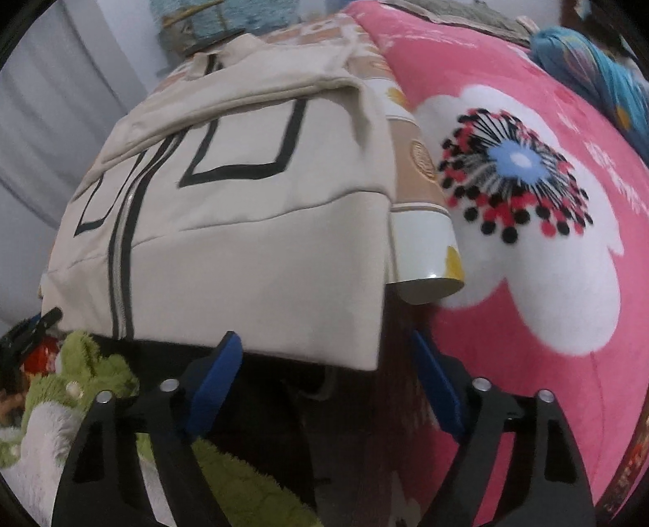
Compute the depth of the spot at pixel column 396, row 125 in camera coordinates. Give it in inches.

~7.0 inches

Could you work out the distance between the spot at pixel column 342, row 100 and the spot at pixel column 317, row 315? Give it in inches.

~8.1 inches

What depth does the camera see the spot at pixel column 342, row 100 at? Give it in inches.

~8.4 inches

